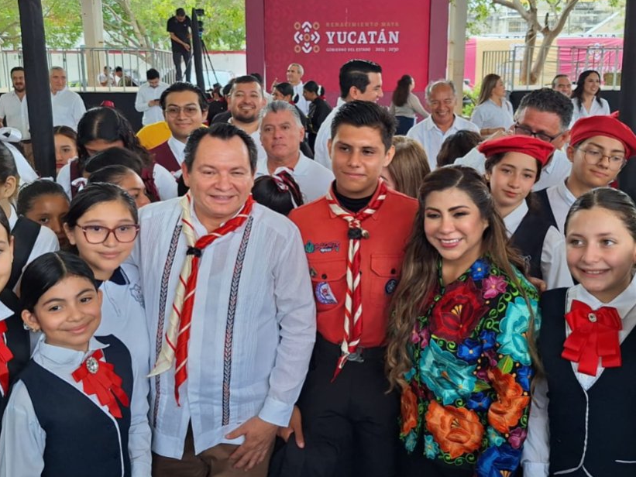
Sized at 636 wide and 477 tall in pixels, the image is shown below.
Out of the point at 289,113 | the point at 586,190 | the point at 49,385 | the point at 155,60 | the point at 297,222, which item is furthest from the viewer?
the point at 155,60

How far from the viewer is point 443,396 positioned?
2.02 m

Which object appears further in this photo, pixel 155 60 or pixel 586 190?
pixel 155 60

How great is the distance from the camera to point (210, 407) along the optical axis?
2174mm

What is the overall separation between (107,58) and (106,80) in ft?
1.40

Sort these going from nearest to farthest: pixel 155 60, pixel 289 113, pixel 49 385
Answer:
pixel 49 385
pixel 289 113
pixel 155 60

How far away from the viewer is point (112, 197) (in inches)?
85.4

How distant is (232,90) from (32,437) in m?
3.13

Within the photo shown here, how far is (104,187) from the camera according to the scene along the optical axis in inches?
86.7

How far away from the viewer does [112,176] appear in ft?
8.84

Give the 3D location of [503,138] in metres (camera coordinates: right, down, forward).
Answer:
(0.69, -0.37, 2.66)

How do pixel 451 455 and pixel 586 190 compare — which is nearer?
pixel 451 455

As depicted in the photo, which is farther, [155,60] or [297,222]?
[155,60]

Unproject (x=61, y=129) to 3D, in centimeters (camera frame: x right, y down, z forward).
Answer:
(-158, -67, 447)

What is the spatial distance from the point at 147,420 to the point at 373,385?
0.70 metres

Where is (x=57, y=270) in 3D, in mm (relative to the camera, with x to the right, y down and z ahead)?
(-691, 86, 1920)

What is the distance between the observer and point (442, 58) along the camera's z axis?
35.0 feet

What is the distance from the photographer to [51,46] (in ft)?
80.2

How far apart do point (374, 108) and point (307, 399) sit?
100 cm

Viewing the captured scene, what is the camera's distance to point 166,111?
430cm

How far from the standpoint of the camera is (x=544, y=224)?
9.03ft

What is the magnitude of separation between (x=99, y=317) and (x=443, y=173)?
106 centimetres

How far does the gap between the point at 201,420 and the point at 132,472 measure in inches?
9.6
